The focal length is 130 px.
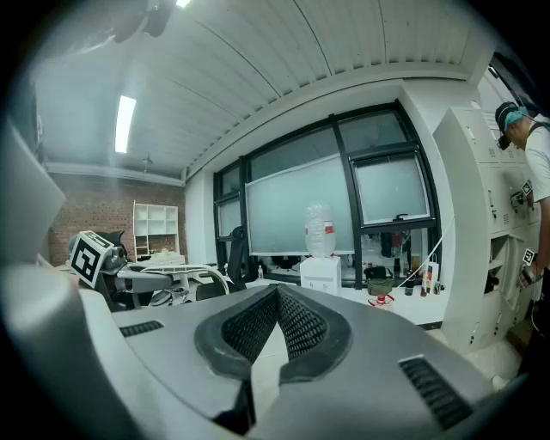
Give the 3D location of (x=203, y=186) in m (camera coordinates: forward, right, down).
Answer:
(2.448, -1.592, -0.718)

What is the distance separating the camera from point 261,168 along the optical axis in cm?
208.7

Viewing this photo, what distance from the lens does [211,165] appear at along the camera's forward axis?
7.796 ft

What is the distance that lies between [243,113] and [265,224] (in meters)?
1.742

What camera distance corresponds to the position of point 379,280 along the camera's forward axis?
3.397ft

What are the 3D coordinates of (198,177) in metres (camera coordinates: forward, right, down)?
(2.613, -1.860, -1.004)

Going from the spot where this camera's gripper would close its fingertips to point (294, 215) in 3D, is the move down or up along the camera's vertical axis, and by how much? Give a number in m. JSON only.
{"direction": "up", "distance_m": 0.131}

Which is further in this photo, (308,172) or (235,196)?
(235,196)

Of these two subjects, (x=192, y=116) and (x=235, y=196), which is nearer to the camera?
(x=192, y=116)

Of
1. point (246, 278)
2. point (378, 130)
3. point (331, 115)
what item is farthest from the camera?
point (246, 278)

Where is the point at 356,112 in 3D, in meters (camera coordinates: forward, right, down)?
(1.234, 1.002, -1.416)

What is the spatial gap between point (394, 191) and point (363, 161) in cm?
47.2

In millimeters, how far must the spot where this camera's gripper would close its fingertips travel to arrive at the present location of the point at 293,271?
1867

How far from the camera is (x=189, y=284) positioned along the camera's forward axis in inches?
98.49

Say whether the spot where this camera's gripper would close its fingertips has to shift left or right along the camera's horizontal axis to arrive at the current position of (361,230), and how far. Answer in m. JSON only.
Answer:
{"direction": "right", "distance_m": 0.882}

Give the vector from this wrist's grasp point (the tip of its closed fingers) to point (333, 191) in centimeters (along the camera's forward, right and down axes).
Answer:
(136.7, 65.8, -41.3)

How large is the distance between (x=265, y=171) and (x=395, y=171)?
1812mm

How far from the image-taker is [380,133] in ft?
3.827

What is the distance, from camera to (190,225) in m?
2.749

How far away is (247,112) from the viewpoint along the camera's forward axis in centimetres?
154.8

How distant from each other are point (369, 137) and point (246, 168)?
77.57 inches

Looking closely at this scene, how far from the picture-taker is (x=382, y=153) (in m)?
1.078

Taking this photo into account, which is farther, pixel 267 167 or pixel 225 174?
pixel 225 174

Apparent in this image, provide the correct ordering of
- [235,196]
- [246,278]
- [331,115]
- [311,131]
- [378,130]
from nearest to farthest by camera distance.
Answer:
[378,130] < [331,115] < [311,131] < [246,278] < [235,196]

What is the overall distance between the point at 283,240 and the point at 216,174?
2186mm

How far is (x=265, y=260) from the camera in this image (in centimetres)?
206.6

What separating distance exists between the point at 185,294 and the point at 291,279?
2.073m
